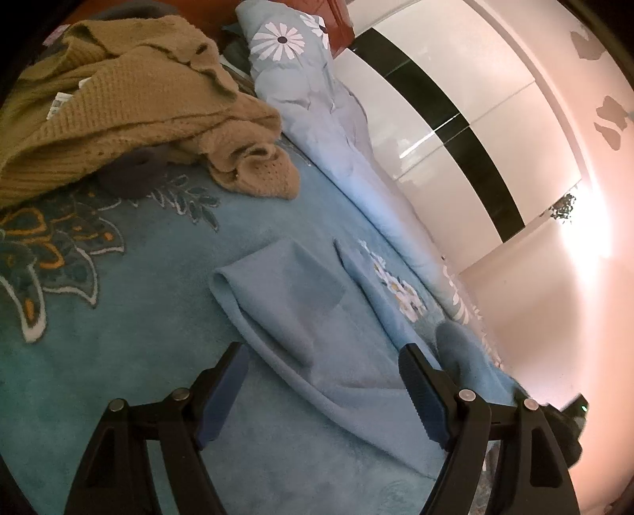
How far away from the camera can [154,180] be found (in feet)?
0.468

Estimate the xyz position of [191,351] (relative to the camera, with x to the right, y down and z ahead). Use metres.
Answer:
(-0.073, 0.041, 0.121)

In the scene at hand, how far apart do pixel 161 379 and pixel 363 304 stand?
256 millimetres

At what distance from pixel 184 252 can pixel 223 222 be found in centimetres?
6.0

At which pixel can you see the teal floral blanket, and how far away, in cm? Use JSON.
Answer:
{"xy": [119, 357], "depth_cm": 8.5}

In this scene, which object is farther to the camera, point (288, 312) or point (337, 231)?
point (337, 231)

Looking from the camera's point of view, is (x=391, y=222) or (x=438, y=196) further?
(x=438, y=196)

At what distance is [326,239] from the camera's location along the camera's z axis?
0.346 m

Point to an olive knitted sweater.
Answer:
[131,115]

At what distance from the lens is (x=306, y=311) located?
0.700ft

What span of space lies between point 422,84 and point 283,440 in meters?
1.973

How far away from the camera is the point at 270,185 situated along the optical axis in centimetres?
26.9

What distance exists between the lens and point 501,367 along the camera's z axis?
0.820 metres

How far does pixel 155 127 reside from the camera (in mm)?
121

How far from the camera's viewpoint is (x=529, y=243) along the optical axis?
2.580 metres

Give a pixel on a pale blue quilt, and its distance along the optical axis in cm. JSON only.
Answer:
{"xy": [317, 111], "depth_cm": 56.2}

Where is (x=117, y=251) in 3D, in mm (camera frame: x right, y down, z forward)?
(-122, -17, 110)

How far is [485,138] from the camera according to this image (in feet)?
4.275

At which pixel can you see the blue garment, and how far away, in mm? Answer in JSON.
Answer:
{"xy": [301, 317], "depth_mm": 202}

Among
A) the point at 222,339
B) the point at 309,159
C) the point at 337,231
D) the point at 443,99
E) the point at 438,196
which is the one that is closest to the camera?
the point at 222,339

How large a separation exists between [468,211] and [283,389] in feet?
6.646
